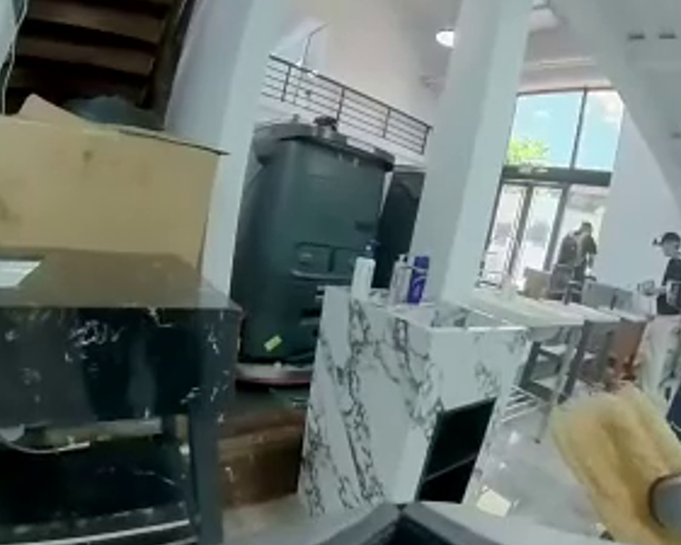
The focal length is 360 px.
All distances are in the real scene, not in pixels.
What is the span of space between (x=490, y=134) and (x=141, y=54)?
83.83 inches

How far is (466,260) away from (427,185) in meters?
0.368

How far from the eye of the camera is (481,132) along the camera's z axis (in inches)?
53.75

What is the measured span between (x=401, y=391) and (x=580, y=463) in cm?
70.7

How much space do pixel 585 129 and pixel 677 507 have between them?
17.705ft

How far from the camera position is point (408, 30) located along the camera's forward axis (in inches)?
153.94

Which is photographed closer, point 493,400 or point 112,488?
point 112,488

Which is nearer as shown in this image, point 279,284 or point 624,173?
point 279,284

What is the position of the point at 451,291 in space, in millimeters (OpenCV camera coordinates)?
(454, 74, 1454)

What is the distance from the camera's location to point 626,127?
145.65 inches

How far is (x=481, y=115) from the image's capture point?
1352mm

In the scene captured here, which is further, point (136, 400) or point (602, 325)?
point (602, 325)

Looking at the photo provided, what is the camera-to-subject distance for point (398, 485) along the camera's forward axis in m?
0.807

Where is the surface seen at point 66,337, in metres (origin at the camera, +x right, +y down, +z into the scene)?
(-0.315, 0.065, 0.374)

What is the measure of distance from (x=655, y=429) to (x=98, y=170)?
95.7 centimetres

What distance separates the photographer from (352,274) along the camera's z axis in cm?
155.1

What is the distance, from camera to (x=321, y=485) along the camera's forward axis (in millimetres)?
1088

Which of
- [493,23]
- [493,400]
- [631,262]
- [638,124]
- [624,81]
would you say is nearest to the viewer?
[493,400]

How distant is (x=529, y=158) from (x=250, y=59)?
467.0cm

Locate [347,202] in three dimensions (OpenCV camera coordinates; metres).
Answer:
(0.027, -0.282, 1.475)

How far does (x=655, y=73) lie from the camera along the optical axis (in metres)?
2.352

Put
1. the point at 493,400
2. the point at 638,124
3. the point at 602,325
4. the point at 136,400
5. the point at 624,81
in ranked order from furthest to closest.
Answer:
the point at 638,124 → the point at 624,81 → the point at 602,325 → the point at 493,400 → the point at 136,400

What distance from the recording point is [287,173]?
134.8cm
